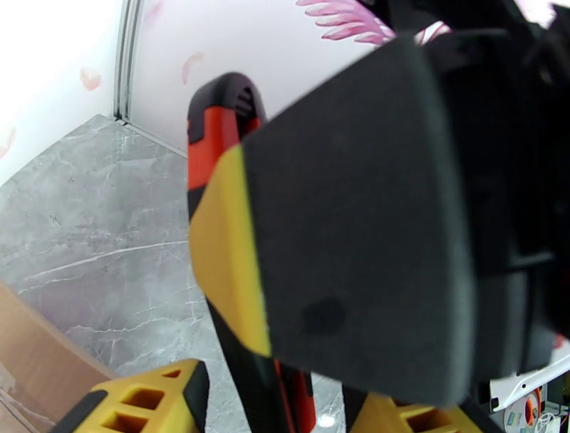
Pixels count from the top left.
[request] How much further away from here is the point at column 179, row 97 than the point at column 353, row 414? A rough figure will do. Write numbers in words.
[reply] four hundred fifty-eight millimetres
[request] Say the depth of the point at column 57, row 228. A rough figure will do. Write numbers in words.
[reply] three hundred forty-eight millimetres
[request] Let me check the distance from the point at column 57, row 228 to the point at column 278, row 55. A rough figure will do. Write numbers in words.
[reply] four hundred thirty-seven millimetres
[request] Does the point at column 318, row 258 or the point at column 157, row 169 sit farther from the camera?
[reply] the point at column 157, row 169
